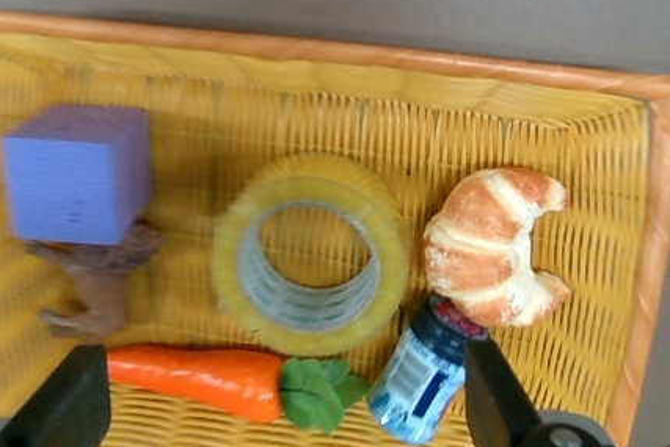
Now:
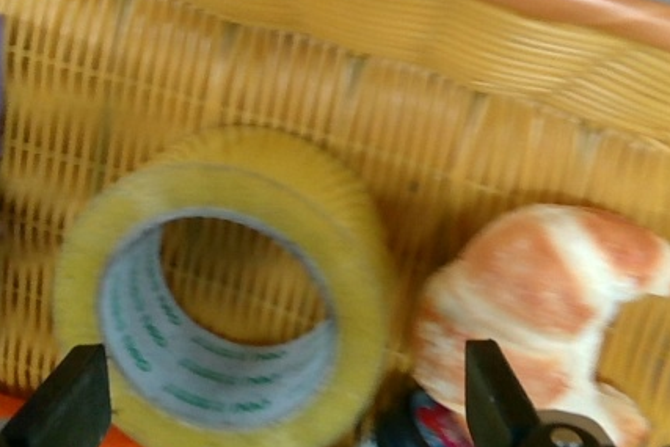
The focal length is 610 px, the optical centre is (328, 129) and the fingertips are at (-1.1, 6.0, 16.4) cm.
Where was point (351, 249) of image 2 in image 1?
[378, 211]
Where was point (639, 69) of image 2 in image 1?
[515, 91]
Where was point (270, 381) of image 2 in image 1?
[342, 302]
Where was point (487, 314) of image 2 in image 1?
[460, 236]
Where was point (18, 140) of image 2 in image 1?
[161, 184]
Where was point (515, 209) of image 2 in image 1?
[469, 175]
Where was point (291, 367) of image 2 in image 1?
[353, 293]
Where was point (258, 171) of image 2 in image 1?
[318, 176]
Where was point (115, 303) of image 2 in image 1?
[246, 268]
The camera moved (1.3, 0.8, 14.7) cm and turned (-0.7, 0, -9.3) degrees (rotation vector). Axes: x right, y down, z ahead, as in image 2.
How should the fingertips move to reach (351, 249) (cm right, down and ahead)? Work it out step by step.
Match in image 1: (378, 211)
Lens distortion: small
Corrected for the turn = (378, 211) rotated by (0.7, 0, 9.3) degrees = (365, 210)
Parallax in y = 210 − 249 = -39 px
Pixels from centre = 210 − 129 = 81 px
Depth = (focal length × move down − pixels from centre × move ahead) / parallax = (610 × 0.8 − 81 × 14.7) / (-39) = (488 − 1190.7) / (-39) = -702.7 / (-39) = 18.0 cm
Right of the camera = (x − centre x) × depth / focal length = (351 − 328) × 18.0 / 610 = 0.7 cm
Down from the camera = (y − centre y) × depth / focal length = (249 − 129) × 18.0 / 610 = 3.5 cm
Offset = (right, down, depth) − fingertips = (0.7, 3.5, 18.0) − (-1.1, 6.0, 16.4) = (1.8, -2.5, 1.6) cm
Would the fingertips close on that exact spot? no
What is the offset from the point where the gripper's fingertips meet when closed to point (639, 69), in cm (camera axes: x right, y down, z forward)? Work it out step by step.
Match in image 1: (515, 91)
Lens distortion: small
Corrected for the turn = (515, 91) rotated by (0.7, 0, 9.3) degrees = (519, 114)
Parallax in x = 519 − 639 = -120 px
Pixels from centre = 519 − 328 = 191 px
Depth = (focal length × move right − pixels from centre × move ahead) / parallax = (610 × 1.3 − 191 × 14.7) / (-120) = (793 − 2807.7) / (-120) = -2014.7 / (-120) = 16.8 cm
Right of the camera = (x − centre x) × depth / focal length = (639 − 328) × 16.8 / 610 = 8.6 cm
Down from the camera = (y − centre y) × depth / focal length = (69 − 129) × 16.8 / 610 = -1.7 cm
Offset = (right, down, depth) − fingertips = (8.6, -1.7, 16.8) − (-1.1, 6.0, 16.4) = (9.7, -7.7, 0.4) cm
Would the fingertips close on that exact spot? no
